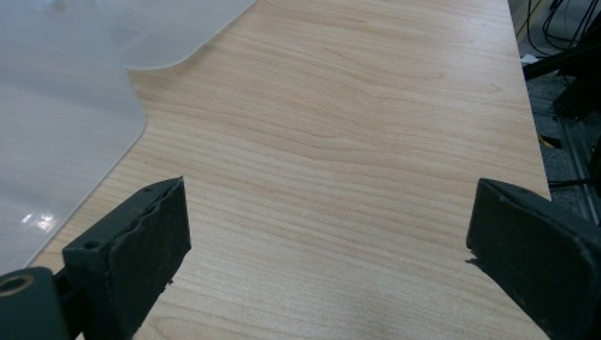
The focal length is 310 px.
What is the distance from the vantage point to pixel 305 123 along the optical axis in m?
0.211

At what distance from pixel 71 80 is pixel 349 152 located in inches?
8.15

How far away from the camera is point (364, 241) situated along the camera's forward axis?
163mm

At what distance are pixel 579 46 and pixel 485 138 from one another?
1812 millimetres

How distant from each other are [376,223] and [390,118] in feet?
0.278

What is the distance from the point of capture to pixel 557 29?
2.021 meters

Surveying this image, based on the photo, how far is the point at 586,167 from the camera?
128.5cm

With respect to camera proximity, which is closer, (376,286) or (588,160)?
(376,286)

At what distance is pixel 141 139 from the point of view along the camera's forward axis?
0.197 m

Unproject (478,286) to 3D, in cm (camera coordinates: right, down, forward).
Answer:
(8.8, 5.8, 15.1)

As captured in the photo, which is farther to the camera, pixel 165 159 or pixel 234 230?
pixel 165 159

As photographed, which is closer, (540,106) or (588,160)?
(588,160)

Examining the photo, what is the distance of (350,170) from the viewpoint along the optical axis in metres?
0.190

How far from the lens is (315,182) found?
184 mm

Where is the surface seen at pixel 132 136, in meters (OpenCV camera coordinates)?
(-0.107, -0.021, 0.197)

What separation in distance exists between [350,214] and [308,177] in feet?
0.110

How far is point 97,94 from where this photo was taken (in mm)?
216
